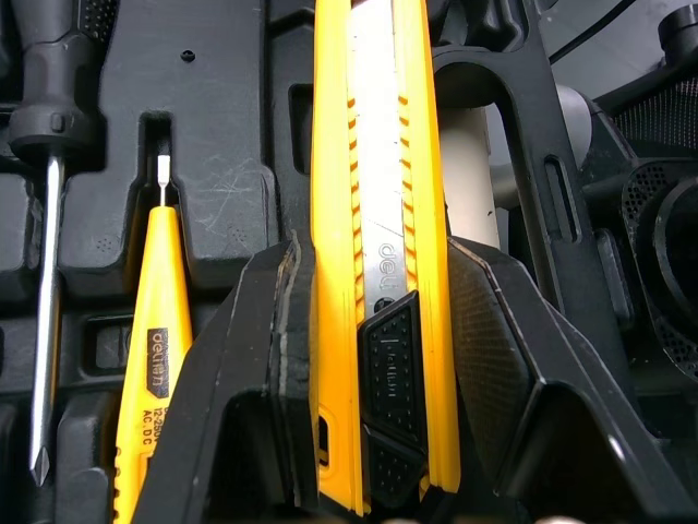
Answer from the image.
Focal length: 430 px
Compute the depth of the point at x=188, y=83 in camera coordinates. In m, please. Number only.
0.117

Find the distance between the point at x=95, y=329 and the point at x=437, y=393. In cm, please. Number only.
8.2

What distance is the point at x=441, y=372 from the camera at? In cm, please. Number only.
8.5

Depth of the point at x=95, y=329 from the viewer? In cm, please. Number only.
10.5

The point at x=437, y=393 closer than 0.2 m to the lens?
yes

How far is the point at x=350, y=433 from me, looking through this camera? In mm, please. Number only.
82

